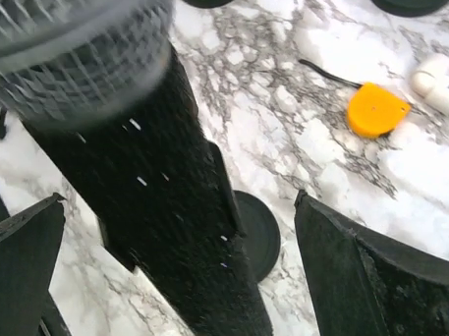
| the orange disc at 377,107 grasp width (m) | 0.056 |
